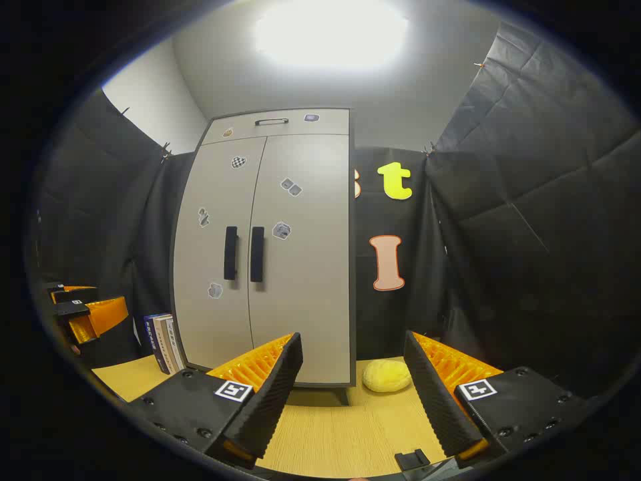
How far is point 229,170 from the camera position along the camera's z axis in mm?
572

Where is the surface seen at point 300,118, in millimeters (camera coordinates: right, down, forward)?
(-84, -454, 605)

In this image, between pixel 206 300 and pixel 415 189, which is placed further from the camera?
pixel 415 189

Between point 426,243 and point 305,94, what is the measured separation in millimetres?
1930

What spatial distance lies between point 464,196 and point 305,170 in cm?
66.0

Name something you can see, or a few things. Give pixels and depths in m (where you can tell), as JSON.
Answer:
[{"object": "cabinet", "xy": [265, 254], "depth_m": 0.518}, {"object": "table", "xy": [338, 428]}]

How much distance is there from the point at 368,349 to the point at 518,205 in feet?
3.299

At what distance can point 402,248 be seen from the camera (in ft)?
3.539

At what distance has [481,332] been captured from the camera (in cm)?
61.6

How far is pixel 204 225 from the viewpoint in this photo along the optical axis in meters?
0.542

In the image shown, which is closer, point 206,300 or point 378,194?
point 206,300

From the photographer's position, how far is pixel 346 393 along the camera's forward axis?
54.4cm

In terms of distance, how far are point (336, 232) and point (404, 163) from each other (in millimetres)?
986

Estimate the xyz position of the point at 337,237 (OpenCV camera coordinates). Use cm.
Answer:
(4.1, -0.8, 51.4)

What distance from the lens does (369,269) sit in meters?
1.074

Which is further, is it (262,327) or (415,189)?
(415,189)

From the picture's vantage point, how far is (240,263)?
20.43 inches

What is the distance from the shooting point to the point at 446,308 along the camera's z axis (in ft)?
2.950
